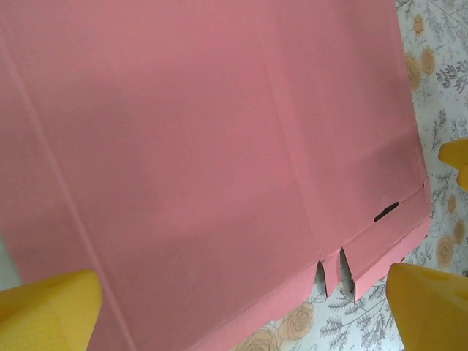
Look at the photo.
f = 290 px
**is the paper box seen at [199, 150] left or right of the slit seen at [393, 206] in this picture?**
left

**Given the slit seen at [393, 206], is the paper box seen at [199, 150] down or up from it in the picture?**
up

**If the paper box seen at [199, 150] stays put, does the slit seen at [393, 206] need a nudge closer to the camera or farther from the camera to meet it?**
closer

